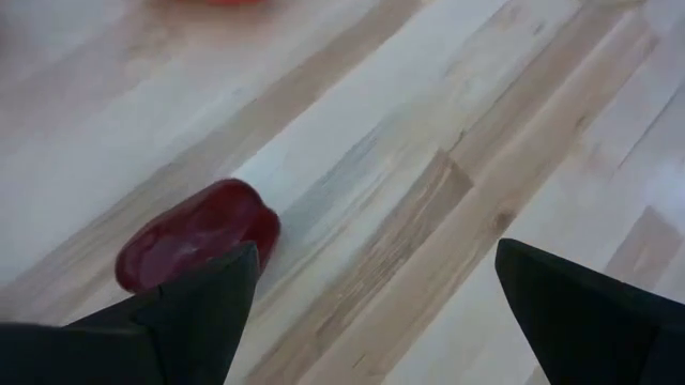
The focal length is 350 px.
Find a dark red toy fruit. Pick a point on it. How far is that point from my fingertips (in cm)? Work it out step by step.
Where the fingertips would meet: at (377, 256), depth ≈ 11.0 cm
Dark red toy fruit: at (198, 231), depth ≈ 17.8 cm
Ahead = object depth - fingertip depth = 17.8 - 11.0 = 6.8 cm
Right of the fingertips ≈ -8.6 cm
Down from the fingertips ≈ -0.1 cm
Total distance = √(ahead² + right² + down²) = √(6.8² + (-8.6)² + (-0.1)²) = 11.0 cm
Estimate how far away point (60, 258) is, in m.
0.21
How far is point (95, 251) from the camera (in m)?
0.21
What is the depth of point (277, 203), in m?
0.24
